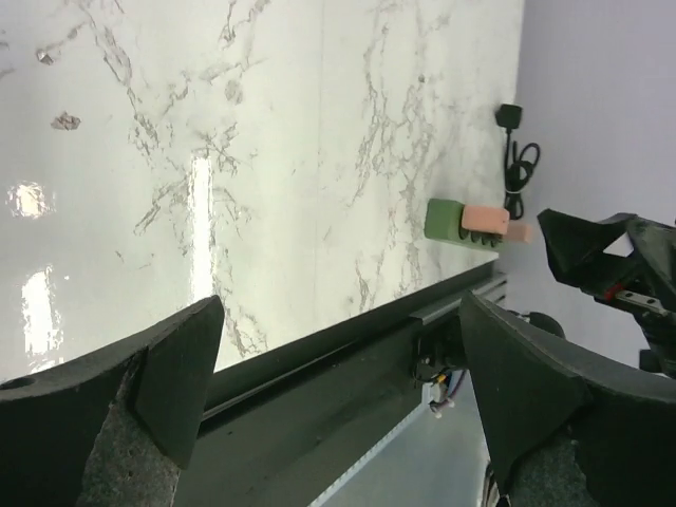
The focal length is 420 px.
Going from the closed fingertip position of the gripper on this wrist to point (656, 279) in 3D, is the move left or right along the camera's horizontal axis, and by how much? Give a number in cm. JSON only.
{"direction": "right", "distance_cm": 22.5}

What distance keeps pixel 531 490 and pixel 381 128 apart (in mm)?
324

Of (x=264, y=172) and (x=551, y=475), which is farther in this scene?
(x=264, y=172)

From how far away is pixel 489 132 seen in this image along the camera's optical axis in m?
0.614

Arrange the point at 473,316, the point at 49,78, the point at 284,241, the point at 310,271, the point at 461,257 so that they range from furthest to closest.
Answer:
the point at 461,257 > the point at 310,271 > the point at 284,241 > the point at 49,78 > the point at 473,316

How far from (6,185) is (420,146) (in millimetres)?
363

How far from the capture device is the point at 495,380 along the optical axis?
4.48 inches

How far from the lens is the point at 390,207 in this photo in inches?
15.85

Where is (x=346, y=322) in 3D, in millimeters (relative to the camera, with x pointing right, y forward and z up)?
(3, 371, -60)

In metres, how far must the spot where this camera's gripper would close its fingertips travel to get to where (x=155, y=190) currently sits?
0.120

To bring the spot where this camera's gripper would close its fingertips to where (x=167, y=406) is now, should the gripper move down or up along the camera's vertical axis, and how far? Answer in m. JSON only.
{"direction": "down", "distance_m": 0.020}

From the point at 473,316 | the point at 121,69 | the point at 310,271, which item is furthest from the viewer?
the point at 310,271

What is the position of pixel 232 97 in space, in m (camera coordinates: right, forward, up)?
(-0.064, 0.237, 0.091)

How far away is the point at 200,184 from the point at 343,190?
13.5 centimetres

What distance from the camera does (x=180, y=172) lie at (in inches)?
8.52

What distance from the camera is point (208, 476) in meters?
0.258

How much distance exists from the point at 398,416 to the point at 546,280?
450 millimetres

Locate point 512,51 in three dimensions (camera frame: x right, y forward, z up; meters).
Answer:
(0.272, 0.660, 0.328)

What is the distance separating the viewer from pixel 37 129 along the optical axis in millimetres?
163

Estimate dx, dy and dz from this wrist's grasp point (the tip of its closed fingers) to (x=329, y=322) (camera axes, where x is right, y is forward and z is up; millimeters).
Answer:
(-11, 196, -38)

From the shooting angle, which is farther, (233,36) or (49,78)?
(233,36)

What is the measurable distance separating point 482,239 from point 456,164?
0.331 feet

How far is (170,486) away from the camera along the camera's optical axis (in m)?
0.106

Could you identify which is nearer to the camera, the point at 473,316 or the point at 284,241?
the point at 473,316

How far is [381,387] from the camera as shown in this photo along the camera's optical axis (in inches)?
16.96

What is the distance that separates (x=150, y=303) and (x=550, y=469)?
0.633 ft

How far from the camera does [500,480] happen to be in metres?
0.112
